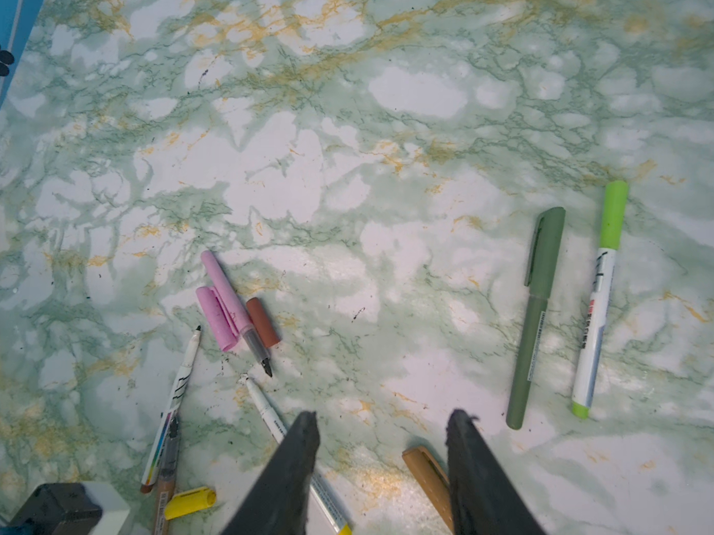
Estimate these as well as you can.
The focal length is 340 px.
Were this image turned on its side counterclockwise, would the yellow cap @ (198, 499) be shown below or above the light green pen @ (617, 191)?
below
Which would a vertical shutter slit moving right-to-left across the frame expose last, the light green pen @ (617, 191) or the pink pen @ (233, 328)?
the pink pen
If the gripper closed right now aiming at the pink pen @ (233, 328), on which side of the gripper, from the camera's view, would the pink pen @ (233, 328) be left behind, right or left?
left
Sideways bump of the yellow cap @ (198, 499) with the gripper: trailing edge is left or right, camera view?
right
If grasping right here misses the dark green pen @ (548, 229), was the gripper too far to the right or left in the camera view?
left
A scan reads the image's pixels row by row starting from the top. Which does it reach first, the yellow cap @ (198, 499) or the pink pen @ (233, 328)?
the pink pen
